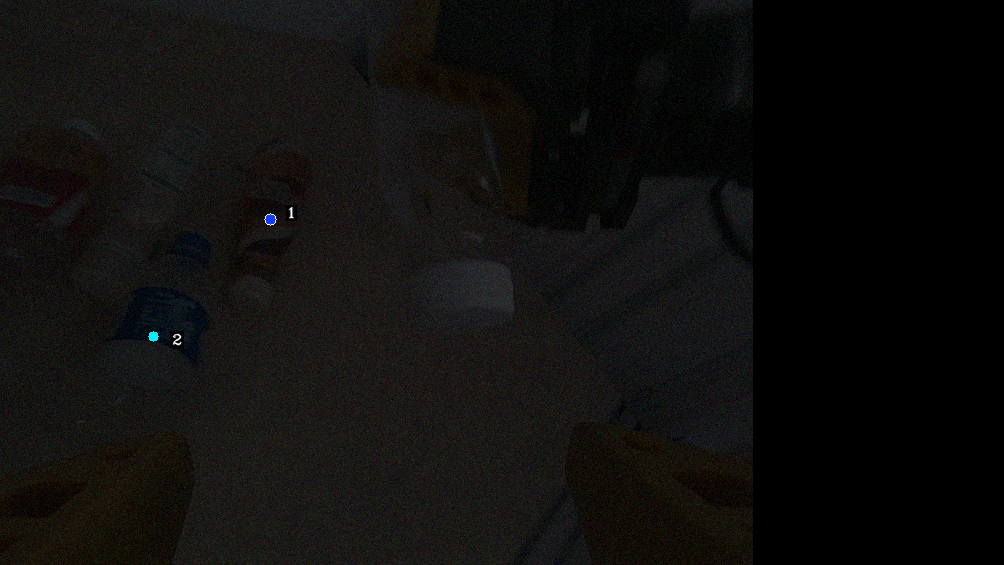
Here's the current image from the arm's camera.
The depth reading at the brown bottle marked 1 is 38.0cm.
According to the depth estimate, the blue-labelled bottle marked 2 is 26.5cm from the camera.
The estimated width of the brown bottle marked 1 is 4.9cm.
